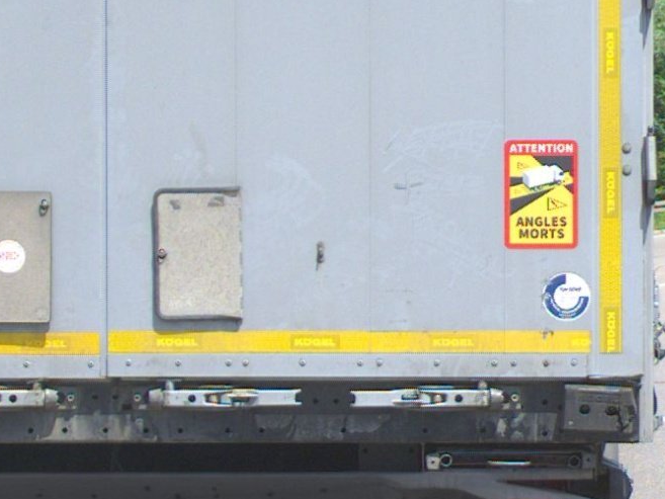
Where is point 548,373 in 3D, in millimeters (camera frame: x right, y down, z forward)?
(497, 286, 8000)

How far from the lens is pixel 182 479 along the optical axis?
43.0ft

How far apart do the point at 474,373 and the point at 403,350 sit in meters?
0.19

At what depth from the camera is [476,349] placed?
7950 mm

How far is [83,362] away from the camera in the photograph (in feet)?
26.3

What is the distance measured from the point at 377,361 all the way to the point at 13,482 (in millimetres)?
2402

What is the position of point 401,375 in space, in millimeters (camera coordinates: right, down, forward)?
(161, 291, 8100)

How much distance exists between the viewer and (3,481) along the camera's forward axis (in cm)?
1005

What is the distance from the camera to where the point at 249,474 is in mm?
13608

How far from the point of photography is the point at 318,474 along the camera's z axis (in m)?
13.6

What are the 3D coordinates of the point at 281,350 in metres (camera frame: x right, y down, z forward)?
(-0.12, 0.23, 7.98)

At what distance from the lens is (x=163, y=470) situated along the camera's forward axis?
37.8 feet

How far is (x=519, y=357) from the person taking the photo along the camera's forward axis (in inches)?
313

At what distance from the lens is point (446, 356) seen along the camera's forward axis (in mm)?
7964
